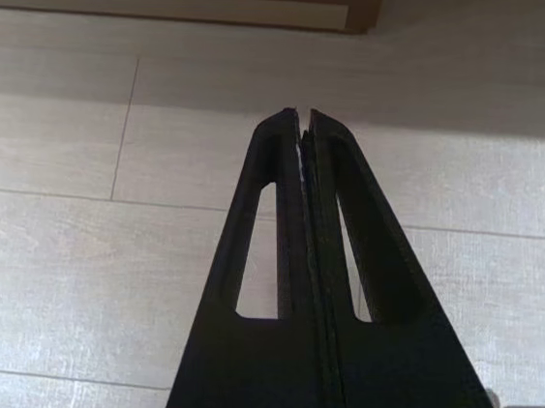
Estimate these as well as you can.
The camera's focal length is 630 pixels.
Prompt: Check whether the distance from the camera to pixel x=126, y=278 is below 100 cm. Yes or no?
Response: Yes

Prompt: Would you say pixel x=25, y=168 lies more than 40 cm from where the camera is? Yes or no?
Response: Yes

Prompt: Distance between pixel x=25, y=168 and pixel x=126, y=278 please
Tell me briefly.
Response: Best guess: 18.5 cm.

Prompt: which one is more distant pixel x=70, y=373 or pixel x=409, y=86
Answer in a sentence.
Response: That would be pixel x=409, y=86.

Prompt: Distance, pixel x=105, y=271 to pixel x=189, y=120? Tell me briefly.
Response: Approximately 20.5 cm.

Prompt: What's the depth to pixel x=189, y=120? Answer in a sentence.
Response: It's about 76.1 cm away.

